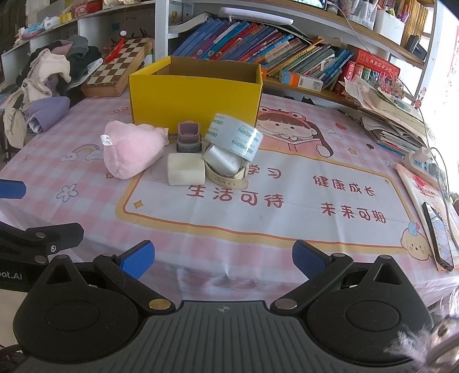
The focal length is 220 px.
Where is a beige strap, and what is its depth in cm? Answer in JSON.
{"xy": [227, 181], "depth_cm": 29.8}
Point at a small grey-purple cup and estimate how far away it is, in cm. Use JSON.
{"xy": [188, 138], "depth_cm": 33.2}
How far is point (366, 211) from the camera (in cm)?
29.9
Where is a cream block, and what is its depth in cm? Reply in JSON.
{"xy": [186, 169], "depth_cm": 28.6}
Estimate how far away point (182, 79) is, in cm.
31.8
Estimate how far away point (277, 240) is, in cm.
25.1
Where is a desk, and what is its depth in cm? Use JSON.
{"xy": [287, 229], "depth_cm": 26.3}
